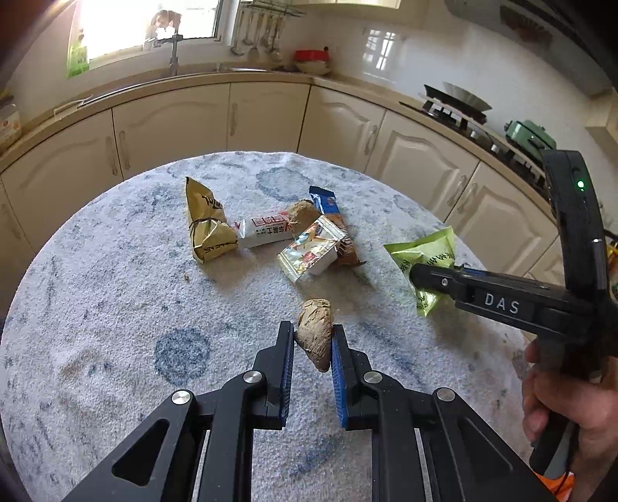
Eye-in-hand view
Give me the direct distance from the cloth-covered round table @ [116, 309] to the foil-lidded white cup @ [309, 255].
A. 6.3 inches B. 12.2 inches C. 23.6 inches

A.

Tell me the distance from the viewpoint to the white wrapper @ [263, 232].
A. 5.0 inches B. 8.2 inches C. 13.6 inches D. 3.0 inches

B.

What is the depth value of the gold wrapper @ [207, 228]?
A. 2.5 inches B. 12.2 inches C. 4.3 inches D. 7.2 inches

D.

